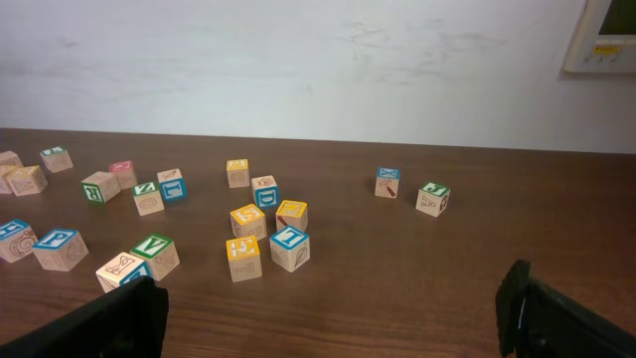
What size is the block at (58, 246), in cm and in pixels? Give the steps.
True size ≈ 4.5 cm
Endpoints: (49, 232), (71, 267)
Size in pixels = √((71 − 49)² + (267 − 232)²) = 41 px
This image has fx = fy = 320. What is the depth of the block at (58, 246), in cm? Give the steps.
Depth = focal length × true size ÷ size in pixels = 320 × 4.5 ÷ 41 = 35.1 cm
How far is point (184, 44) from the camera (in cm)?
57.5
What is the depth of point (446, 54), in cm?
53.6
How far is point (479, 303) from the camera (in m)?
0.299
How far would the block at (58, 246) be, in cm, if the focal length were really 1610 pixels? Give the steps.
Depth = focal length × true size ÷ size in pixels = 1610 × 4.5 ÷ 41 = 176.7 cm
